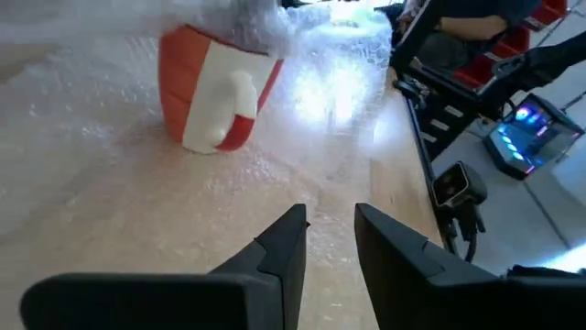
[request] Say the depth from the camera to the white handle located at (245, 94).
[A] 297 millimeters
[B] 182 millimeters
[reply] B
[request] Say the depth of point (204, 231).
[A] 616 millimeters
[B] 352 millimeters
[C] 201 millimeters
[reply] C
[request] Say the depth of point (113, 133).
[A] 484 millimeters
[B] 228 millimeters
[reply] B
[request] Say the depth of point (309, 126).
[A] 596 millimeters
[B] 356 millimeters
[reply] B
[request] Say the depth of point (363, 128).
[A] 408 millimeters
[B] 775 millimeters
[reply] A
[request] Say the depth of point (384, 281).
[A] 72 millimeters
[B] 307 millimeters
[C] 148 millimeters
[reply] A
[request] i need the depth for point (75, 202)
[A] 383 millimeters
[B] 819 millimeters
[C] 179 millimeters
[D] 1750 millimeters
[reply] C
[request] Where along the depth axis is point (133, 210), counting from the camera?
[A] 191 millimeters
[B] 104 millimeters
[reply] A
